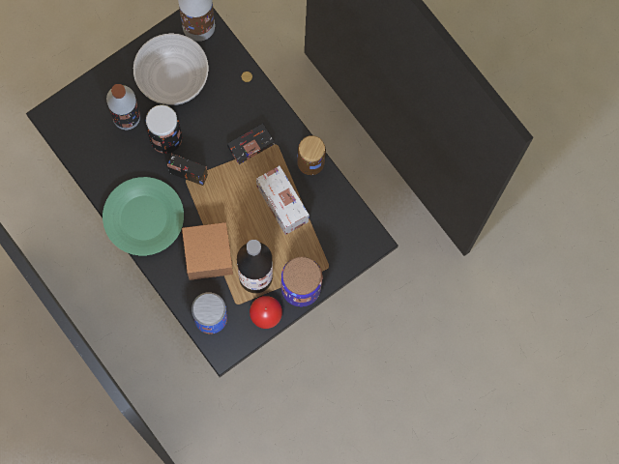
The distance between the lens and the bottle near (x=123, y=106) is three hundred thirty-three centimetres.
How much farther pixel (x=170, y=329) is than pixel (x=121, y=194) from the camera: ninety centimetres.
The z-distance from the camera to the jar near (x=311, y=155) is three hundred thirty-four centimetres.
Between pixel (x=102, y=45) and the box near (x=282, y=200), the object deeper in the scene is pixel (x=102, y=45).
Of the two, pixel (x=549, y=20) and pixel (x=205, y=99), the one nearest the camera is pixel (x=205, y=99).
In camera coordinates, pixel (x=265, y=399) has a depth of four hundred twenty-eight centimetres.
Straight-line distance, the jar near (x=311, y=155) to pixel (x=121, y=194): forty-five centimetres.
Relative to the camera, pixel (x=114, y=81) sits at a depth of three hundred forty-nine centimetres.
